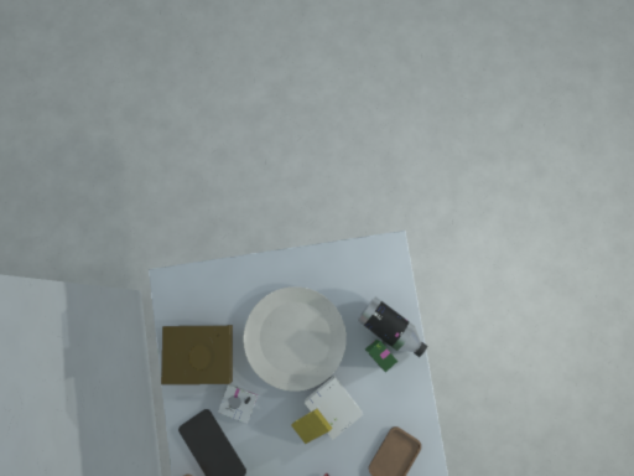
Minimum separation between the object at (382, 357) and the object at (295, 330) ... 41 millimeters
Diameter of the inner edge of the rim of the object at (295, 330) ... 212 millimeters
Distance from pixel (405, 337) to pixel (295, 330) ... 232 millimeters
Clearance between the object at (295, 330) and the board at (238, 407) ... 32 millimeters
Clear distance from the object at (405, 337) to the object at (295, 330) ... 28 millimeters
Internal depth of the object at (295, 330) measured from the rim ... 16 millimeters
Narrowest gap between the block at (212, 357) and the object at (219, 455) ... 54 millimeters
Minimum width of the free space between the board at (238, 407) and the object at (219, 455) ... 15 millimeters
